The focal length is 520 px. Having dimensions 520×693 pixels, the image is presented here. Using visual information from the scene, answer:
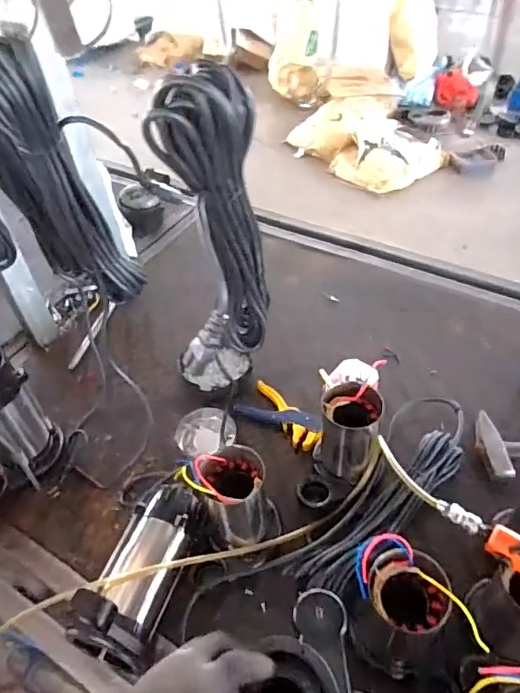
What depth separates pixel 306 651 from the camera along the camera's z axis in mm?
498

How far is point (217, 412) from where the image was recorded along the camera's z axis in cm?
97.5

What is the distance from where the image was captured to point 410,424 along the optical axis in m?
0.93

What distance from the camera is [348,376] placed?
90.0 cm

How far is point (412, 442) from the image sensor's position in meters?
0.91

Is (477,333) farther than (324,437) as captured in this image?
Yes

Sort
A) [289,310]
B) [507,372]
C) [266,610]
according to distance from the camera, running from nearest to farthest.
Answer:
[266,610] < [507,372] < [289,310]

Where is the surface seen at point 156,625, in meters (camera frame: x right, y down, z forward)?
(-0.143, 0.387, 0.725)

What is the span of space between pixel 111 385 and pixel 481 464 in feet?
2.32

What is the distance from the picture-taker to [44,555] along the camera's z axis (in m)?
0.84

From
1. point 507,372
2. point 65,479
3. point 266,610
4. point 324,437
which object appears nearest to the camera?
point 266,610

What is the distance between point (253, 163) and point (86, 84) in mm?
1876

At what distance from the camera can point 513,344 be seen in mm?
1073

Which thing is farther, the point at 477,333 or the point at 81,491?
the point at 477,333

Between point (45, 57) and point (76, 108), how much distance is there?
10.7 cm

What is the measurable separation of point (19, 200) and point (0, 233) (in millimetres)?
135

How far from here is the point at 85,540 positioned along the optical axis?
0.84 m

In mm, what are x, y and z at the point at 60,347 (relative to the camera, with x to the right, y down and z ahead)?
(-427, 2, 1116)

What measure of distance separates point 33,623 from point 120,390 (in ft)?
1.46

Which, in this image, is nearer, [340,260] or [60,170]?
[60,170]

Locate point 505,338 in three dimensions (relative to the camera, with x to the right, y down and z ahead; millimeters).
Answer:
(511, -17, 1086)

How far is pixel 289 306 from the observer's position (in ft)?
3.96

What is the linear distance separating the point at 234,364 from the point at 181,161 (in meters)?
0.65
